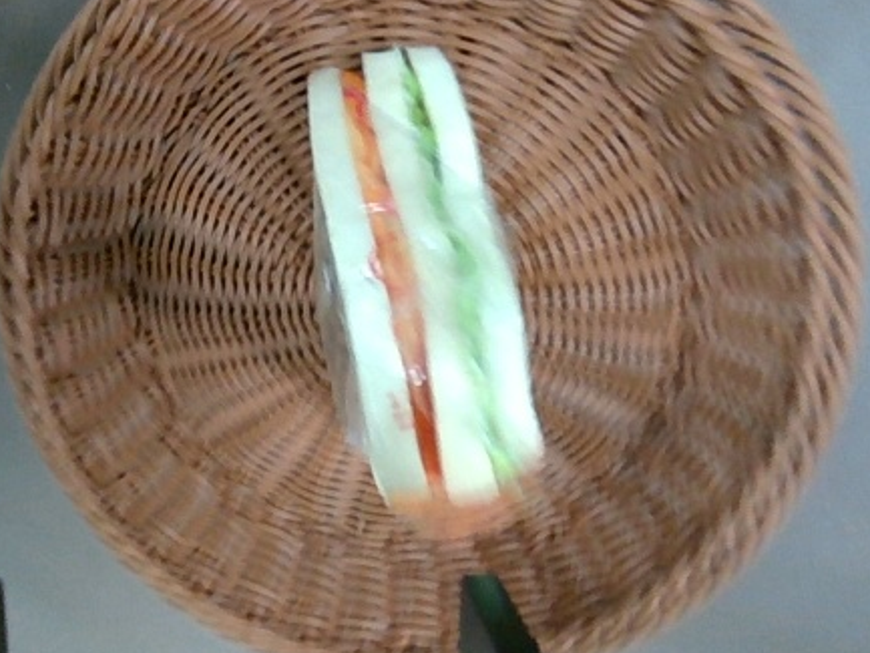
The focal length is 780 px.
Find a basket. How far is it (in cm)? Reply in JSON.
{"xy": [131, 131], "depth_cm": 29.1}
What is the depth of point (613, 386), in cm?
30.0
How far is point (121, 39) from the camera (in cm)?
25.6
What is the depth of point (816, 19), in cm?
26.7
